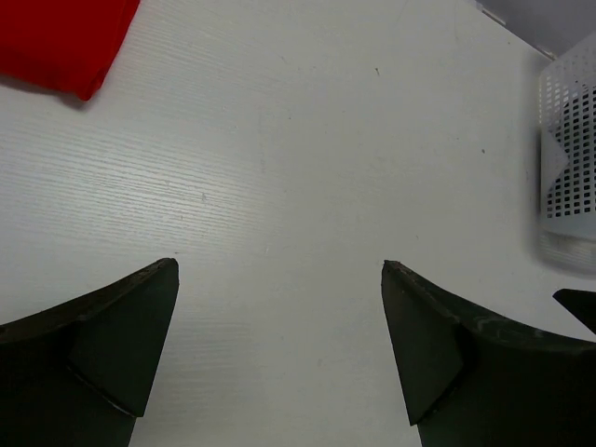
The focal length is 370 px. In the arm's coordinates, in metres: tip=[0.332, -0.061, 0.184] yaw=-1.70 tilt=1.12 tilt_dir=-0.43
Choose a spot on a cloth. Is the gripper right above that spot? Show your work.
Cloth: at (59, 44)
Where the gripper would land: (176, 274)
Offset right in the image ~ -0.093 m
Offset up in the image ~ 0.148 m
Image right, in the arm's axes = (cos(yaw), sin(yaw)) = (cos(-1.70), sin(-1.70)) = (-0.129, -0.992)
Image up, in the arm's axes = (-sin(yaw), cos(yaw)) = (0.992, -0.129)
Move = offset right * image right + offset up * image up = -0.093 * (-0.129, -0.992) + 0.148 * (0.992, -0.129) = (0.159, 0.073) m
Goal = tip + move = (0.332, -0.061) + (0.159, 0.073) = (0.491, 0.012) m
Distance to move = sqrt(0.159**2 + 0.073**2) = 0.175 m
Lined up (within 0.02 m)? 0.175 >= 0.02, so no
